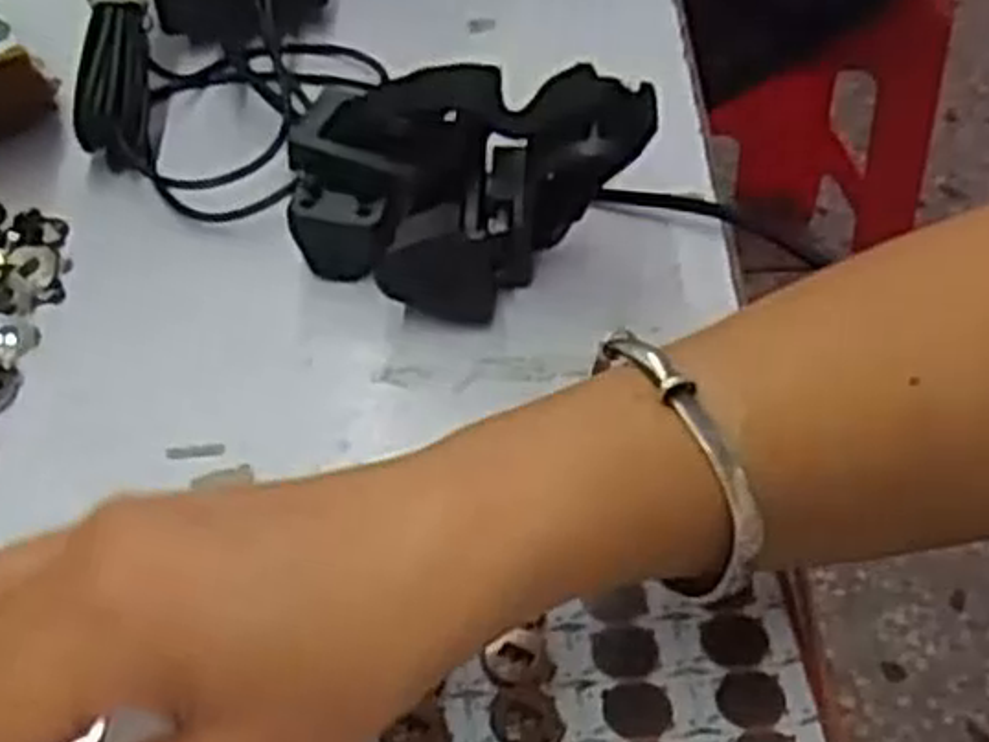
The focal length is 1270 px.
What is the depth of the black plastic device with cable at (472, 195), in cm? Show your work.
Edge pixels: (288, 142), (652, 140)
Real span ≈ 12.1 cm
Span in the image = √((652 − 288)² + (142 − 140)²) = 364 px
Depth = focal length × real span / span in the image = 1270 × 12.1 / 364 = 42.2 cm
